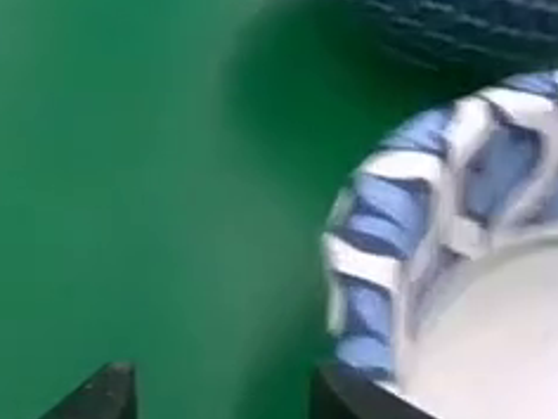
- camera-to-surface at (400, 22) distance: 22 cm
- the surface at (218, 86) to the surface at (339, 292) straight line: 11 cm
- camera-to-surface at (393, 207) distance: 14 cm
- the surface at (315, 10) vs the surface at (339, 292) farther: the surface at (315, 10)
- the surface at (365, 50) depth: 25 cm
- estimated depth of the surface at (218, 86): 22 cm
- the surface at (282, 384) distance from viewpoint: 17 cm
- range the surface at (315, 10) to the surface at (393, 207): 13 cm
